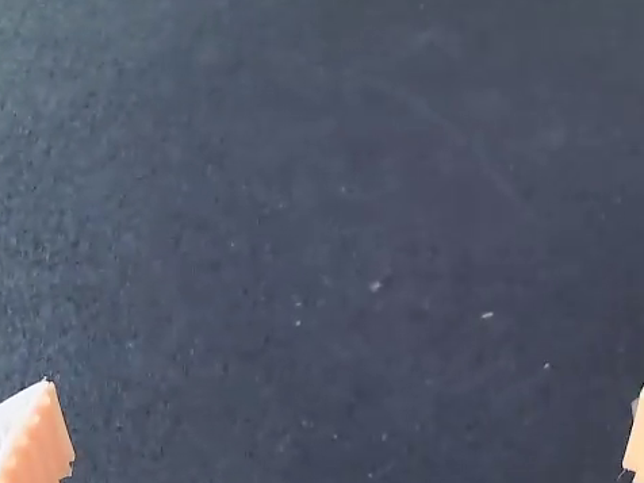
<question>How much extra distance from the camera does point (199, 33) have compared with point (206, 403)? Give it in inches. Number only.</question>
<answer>3.3</answer>
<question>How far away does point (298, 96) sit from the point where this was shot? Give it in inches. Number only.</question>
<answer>14.2</answer>
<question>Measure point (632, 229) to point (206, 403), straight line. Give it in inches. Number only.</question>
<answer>8.2</answer>
